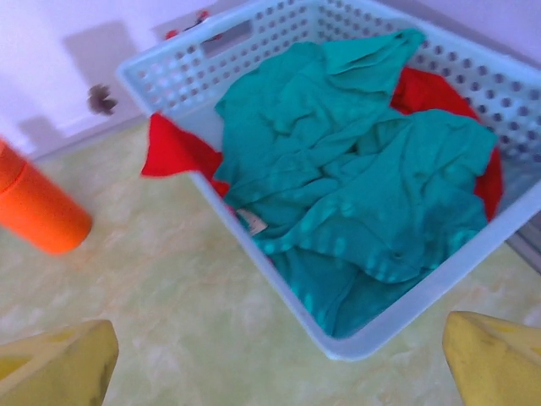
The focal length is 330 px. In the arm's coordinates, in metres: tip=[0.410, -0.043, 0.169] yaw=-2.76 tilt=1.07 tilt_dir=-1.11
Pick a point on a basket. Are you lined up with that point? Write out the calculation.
Basket: at (279, 25)
Where the gripper would land if lowered straight down: (313, 395)
Gap right in the picture: about -0.005 m
Gap up in the picture: about 0.378 m
Picture right, in the arm's axes = (cos(yaw), sin(yaw)) = (cos(-2.76), sin(-2.76)) = (-0.928, -0.372)
Picture up, in the arm's axes = (-sin(yaw), cos(yaw)) = (0.372, -0.928)
Move = gap right * picture right + gap up * picture up = -0.005 * (-0.928, -0.372) + 0.378 * (0.372, -0.928) = (0.145, -0.349) m
Goal = tip + move = (0.410, -0.043) + (0.145, -0.349) = (0.555, -0.392) m
Length of the move = sqrt(0.145^2 + (-0.349)^2) = 0.378 m
Lined up (within 0.02 m)? 0.378 >= 0.02, so no
